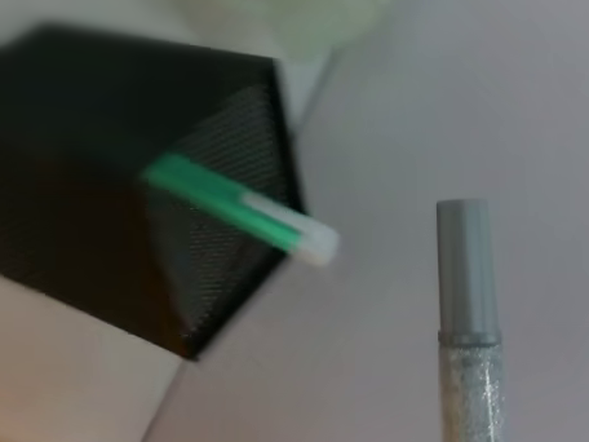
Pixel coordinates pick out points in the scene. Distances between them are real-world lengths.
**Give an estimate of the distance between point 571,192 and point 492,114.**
6.2 cm.

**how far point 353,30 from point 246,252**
18.0 cm.

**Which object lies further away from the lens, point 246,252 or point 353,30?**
Point 353,30.

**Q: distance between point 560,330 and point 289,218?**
15.2 cm.

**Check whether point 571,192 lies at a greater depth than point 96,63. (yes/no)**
Yes.

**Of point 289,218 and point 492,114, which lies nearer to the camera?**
Point 289,218.

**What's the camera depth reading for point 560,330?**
35.5 cm.

